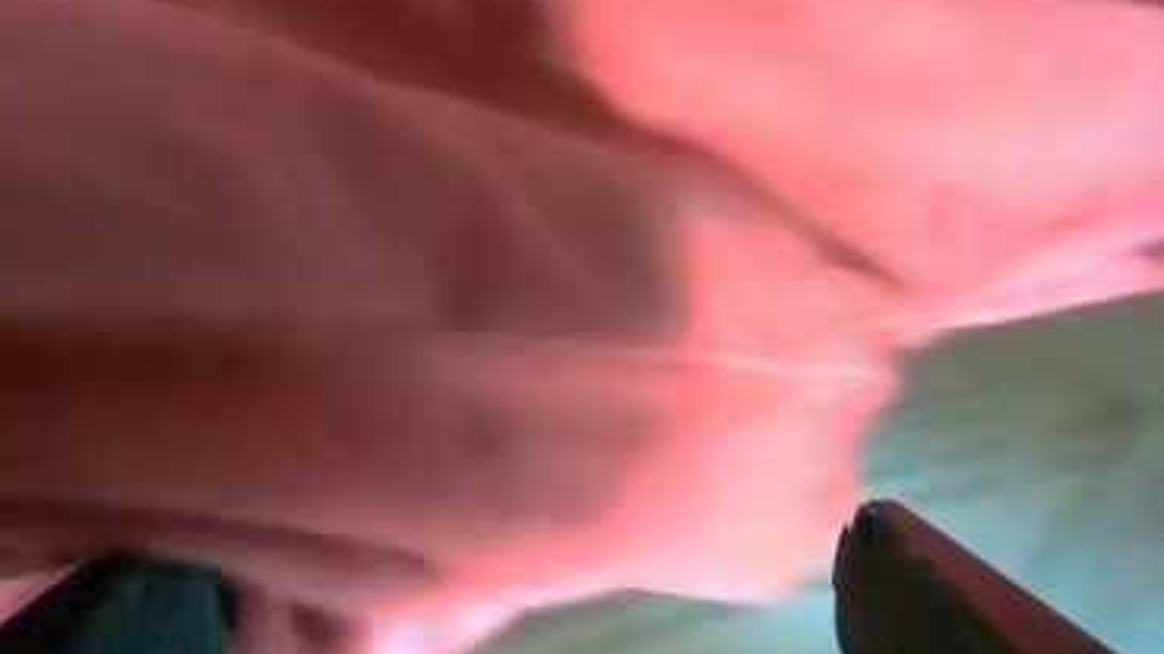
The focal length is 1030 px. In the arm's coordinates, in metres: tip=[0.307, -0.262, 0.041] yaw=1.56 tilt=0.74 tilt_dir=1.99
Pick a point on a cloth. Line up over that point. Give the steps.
Cloth: pixel (311, 71)
Where the gripper would land: (292, 409)
Offset right in the image ≈ 0.005 m
Offset up in the image ≈ 0.043 m
Image right, in the arm's axes = (cos(yaw), sin(yaw)) = (cos(1.56), sin(1.56)) = (0.011, 1.000)
Image up, in the arm's axes = (-sin(yaw), cos(yaw)) = (-1.000, 0.011)
Move = offset right × image right + offset up × image up = 0.005 × (0.011, 1.000) + 0.043 × (-1.000, 0.011) = (-0.043, 0.005) m
Goal = tip + move = (0.307, -0.262) + (-0.043, 0.005) = (0.264, -0.257) m
Length of the move = √((-0.043)² + 0.005²) = 0.043 m
Lined up to begin with (within 0.02 m)? 0.043 ≥ 0.02, so no
